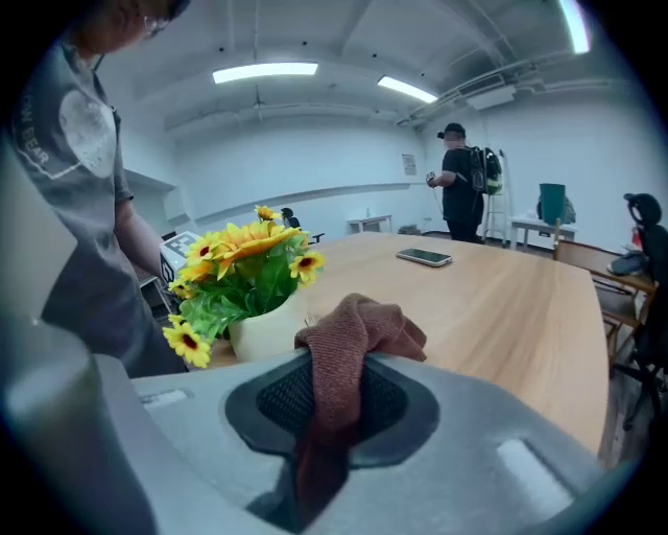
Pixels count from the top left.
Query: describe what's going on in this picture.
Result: a gripper holds a brown cloth by a wooden table with a phone and a pot of yellow flowers, while one person stands close on the left and another stands farther back in a white-walled room.
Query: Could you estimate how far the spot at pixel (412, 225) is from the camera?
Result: around 398 centimeters
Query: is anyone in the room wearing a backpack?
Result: yes, the person standing in the background has one on.
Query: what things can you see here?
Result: there's a wooden table, a phone, a pot of yellow flowers, a brown cloth, some chairs, a ladder and two people.
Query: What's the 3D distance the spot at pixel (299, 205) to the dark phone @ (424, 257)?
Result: around 303 centimeters
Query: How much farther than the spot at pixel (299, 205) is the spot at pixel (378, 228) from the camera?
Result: around 69 centimeters
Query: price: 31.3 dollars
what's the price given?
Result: the price given is 31.3 dollars.
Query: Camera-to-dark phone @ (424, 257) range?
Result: around 42 centimeters
